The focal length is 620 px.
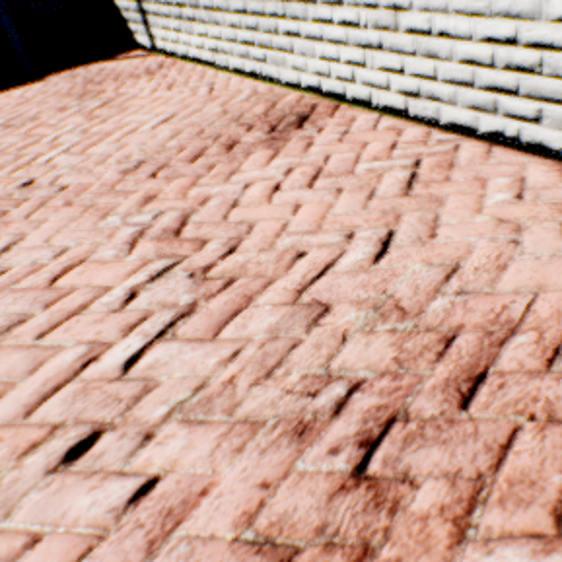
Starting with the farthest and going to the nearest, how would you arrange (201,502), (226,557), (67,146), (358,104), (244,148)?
(67,146) → (358,104) → (244,148) → (201,502) → (226,557)

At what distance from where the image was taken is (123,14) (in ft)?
21.7

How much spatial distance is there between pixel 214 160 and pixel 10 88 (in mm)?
3493

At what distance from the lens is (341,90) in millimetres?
3930

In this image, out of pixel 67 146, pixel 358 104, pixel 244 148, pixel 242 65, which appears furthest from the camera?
pixel 242 65

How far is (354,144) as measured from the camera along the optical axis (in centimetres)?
350

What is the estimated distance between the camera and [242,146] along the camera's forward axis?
380cm

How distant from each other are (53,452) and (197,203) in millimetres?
1588

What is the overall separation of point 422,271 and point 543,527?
3.63ft

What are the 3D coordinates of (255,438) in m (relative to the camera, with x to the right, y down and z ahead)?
(-0.07, 0.46, 1.88)

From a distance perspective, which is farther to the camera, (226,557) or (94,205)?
(94,205)

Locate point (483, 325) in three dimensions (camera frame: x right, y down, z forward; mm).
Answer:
(684, 147, 2063)

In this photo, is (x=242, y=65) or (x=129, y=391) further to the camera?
(x=242, y=65)

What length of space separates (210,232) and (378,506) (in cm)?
169

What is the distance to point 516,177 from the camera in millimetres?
2827

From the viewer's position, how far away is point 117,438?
200 cm

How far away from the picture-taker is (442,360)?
1973 millimetres

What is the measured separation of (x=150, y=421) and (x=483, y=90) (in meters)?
2.15

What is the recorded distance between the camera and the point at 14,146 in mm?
4614

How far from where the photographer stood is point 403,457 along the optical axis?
171 centimetres

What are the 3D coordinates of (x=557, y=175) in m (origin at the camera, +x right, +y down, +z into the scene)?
(1.28, -0.49, 2.77)

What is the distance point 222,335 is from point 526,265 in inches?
45.6

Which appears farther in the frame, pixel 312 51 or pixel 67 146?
pixel 67 146
